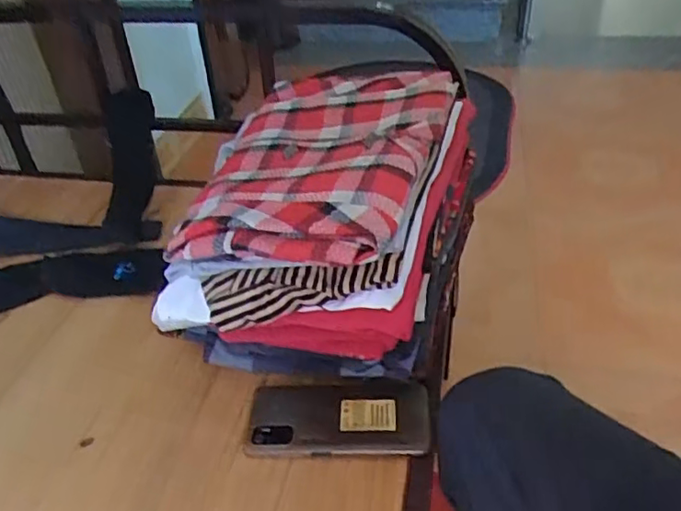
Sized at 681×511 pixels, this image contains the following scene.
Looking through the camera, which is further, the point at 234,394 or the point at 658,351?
the point at 658,351

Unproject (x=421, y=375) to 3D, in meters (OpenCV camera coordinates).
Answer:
(0.078, 0.115, 0.581)

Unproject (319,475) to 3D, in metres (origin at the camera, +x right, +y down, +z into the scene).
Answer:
(-0.017, 0.184, 0.509)

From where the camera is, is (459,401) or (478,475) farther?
(459,401)

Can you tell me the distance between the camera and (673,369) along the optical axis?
3.553 feet

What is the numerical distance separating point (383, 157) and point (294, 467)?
276 mm

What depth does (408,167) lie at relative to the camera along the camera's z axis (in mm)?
517

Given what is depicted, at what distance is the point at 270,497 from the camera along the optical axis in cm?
49.1

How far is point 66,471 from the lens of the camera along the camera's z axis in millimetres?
524

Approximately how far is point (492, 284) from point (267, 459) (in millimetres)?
905

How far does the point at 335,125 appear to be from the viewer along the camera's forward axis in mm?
625

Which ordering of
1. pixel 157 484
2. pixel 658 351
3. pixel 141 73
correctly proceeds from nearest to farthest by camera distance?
pixel 157 484, pixel 658 351, pixel 141 73

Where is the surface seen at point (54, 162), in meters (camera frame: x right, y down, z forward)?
(-0.646, -0.211, 1.376)

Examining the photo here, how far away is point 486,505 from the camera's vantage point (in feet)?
1.537

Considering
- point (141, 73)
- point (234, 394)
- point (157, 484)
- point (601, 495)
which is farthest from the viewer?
point (141, 73)

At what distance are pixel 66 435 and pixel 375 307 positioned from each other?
1.040 feet

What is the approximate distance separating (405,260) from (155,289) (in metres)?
0.353

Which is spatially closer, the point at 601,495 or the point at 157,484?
the point at 601,495

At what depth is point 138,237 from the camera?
80.9 cm

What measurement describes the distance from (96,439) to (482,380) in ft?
1.164

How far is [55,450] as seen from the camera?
549 mm

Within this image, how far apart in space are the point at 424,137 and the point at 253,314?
22.6cm

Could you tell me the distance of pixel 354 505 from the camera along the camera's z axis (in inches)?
19.31
